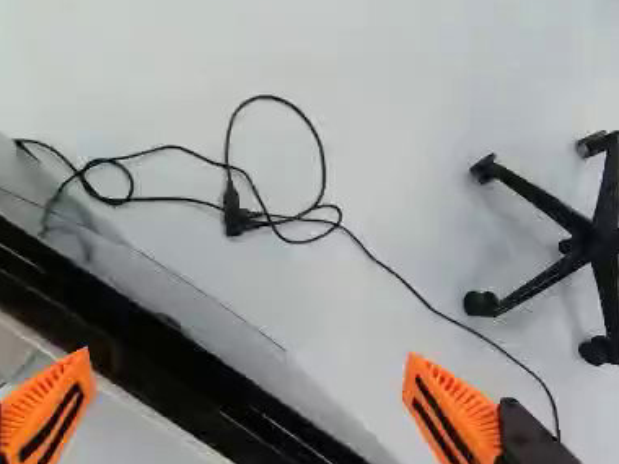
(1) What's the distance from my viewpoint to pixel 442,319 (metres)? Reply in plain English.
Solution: The camera sees pixel 442,319 at a depth of 1.125 metres.
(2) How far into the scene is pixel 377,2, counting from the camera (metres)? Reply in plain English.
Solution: In camera coordinates, pixel 377,2 has a depth of 1.219 metres.
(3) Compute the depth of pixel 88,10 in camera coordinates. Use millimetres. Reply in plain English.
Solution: Looking through the camera, pixel 88,10 is about 1022 millimetres away.
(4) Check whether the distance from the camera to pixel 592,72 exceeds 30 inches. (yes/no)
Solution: Yes
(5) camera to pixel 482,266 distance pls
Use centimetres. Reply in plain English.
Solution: The estimated depth of pixel 482,266 from the camera is 117.5 centimetres.
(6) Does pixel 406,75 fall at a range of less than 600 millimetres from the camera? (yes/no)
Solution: No
